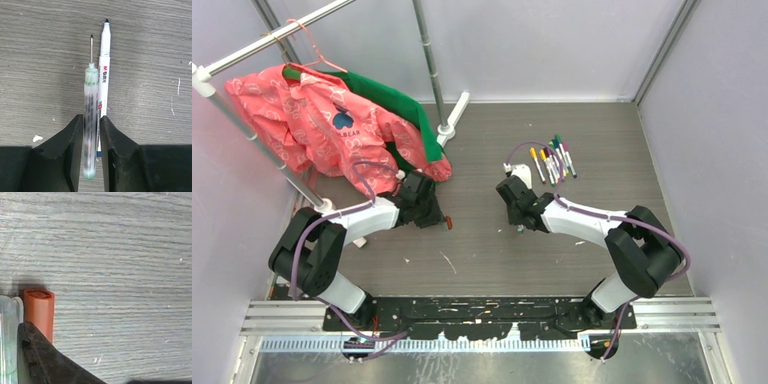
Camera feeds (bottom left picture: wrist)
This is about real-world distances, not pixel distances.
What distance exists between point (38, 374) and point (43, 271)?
0.236ft

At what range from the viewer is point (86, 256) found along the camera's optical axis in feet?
0.541

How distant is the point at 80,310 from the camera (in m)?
0.177

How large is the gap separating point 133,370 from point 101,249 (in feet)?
0.269

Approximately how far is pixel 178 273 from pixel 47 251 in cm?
7.7

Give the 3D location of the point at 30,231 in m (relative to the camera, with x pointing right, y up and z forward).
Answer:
(-0.024, 0.021, 0.143)

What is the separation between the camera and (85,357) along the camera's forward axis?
0.193 meters

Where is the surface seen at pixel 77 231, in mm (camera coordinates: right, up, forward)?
(-8, 22, 156)

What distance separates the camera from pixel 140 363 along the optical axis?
221mm

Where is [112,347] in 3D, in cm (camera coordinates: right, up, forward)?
(0.7, -3.0, 20.1)

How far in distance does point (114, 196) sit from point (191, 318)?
0.097 m

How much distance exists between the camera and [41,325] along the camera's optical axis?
15.3 cm

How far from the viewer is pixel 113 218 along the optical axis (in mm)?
164

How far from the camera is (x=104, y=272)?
17.5cm

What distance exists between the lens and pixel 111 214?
16.3 cm

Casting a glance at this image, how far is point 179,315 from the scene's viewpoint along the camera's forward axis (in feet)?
0.720
